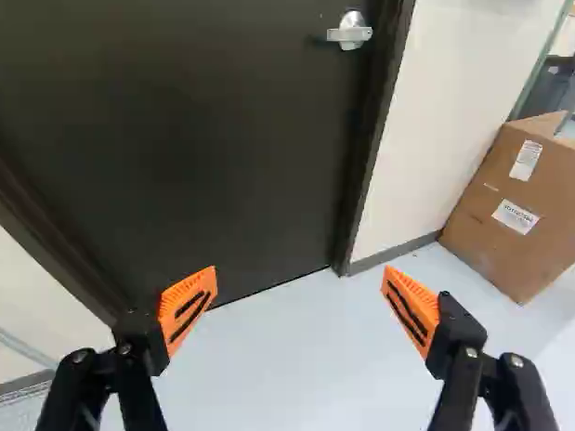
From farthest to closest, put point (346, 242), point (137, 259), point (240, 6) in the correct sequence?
point (346, 242) > point (137, 259) > point (240, 6)

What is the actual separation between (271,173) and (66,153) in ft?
1.65

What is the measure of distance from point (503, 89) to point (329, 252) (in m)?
0.93

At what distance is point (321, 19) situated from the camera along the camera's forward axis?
21.12 inches

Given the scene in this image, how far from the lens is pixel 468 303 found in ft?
3.17

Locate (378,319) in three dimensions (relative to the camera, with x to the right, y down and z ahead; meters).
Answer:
(0.392, 0.446, 0.926)

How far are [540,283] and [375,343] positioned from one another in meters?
0.75

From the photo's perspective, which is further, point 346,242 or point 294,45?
point 346,242

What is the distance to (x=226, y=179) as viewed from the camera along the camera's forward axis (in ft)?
2.25

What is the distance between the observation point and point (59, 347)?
72.0cm

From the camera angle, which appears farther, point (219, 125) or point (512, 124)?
point (512, 124)

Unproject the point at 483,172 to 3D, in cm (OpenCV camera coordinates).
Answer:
(90.6, -20.0, 98.9)

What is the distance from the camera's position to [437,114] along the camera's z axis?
741 mm

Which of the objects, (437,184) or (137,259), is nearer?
(137,259)

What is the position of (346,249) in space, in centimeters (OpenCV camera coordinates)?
(27.0, 15.4, 99.0)

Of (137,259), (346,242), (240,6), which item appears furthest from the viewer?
(346,242)

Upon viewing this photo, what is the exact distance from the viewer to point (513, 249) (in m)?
0.93

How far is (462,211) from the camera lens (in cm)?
110.9

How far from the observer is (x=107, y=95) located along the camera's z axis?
49.0 cm

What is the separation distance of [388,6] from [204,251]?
870 mm

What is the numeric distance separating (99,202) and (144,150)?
185mm

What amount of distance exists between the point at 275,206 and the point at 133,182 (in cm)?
42.4

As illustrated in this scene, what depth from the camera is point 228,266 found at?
88.1 cm
